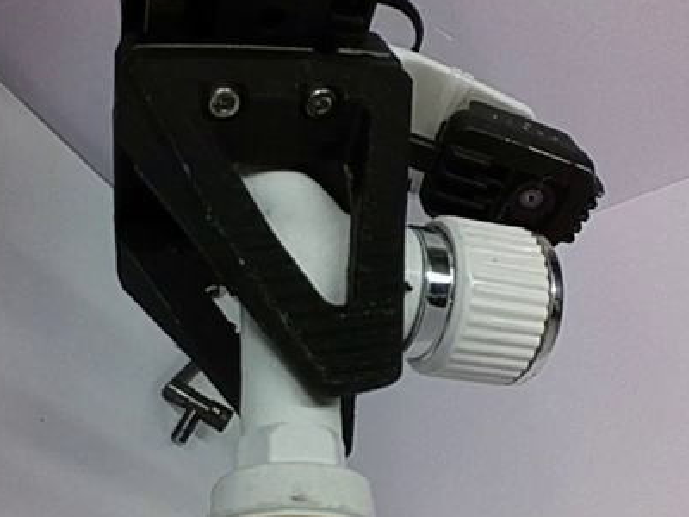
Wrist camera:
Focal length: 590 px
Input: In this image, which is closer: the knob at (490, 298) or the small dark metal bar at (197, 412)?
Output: knob
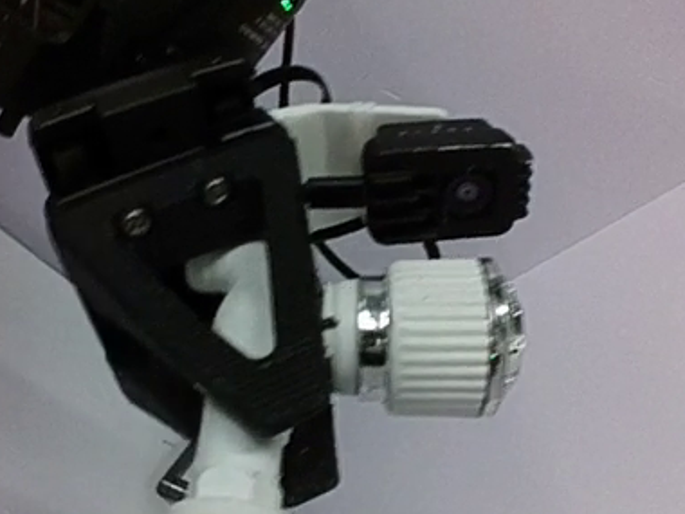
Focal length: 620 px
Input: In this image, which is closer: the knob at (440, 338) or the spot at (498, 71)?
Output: knob at (440, 338)
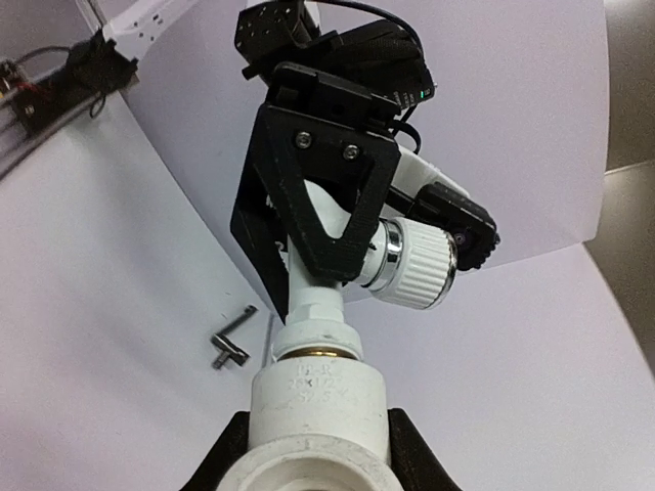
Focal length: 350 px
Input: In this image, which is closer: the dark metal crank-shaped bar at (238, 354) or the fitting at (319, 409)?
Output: fitting
